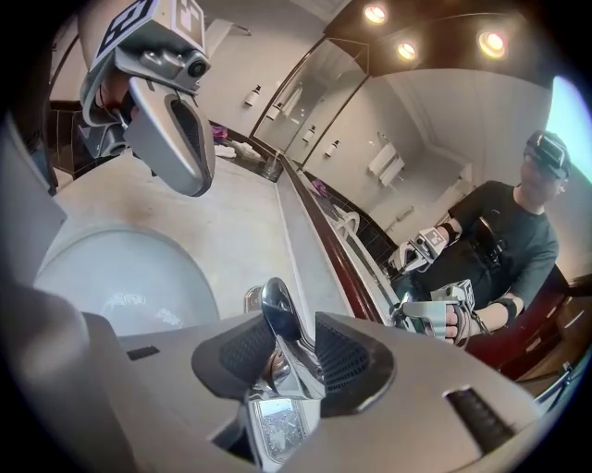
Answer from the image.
Measured in 3D, the distance from the spot at pixel (217, 250) to the spot at pixel (289, 187) is 1.3 feet.
In camera coordinates, the spot at pixel (400, 174) has a depth of 4.5 feet.
Seen from the camera, the spot at pixel (325, 175) lies at a depth of 4.4 feet.
Relative to the camera, the spot at pixel (413, 191) sits at a depth of 4.2 feet.
The spot at pixel (289, 187) is at a depth of 1.8 feet.
The spot at pixel (413, 245) and the spot at pixel (217, 250) differ in depth, and the closer of them is the spot at pixel (217, 250).
